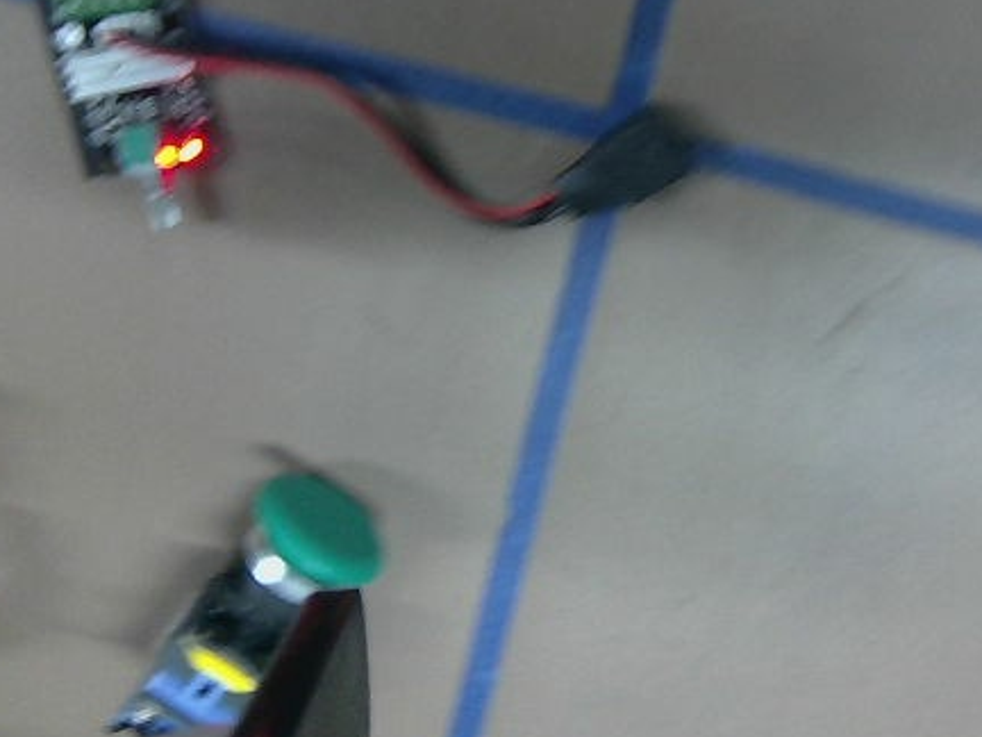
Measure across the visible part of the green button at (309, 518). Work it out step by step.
Actual size ≈ 3.9 cm
Endpoints: (270, 479), (371, 581)
Size in the image = √((371 − 270)² + (581 − 479)²) = 144 px
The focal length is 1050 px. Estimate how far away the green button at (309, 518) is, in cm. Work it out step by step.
Distance = focal length × actual size ÷ size in the image = 1050 × 3.9 ÷ 144 = 28.4 cm
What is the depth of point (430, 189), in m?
0.288
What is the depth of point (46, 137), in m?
0.278
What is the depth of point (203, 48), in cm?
27.7
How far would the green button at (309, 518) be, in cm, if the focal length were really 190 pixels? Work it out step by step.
Distance = focal length × actual size ÷ size in the image = 190 × 3.9 ÷ 144 = 5.1 cm
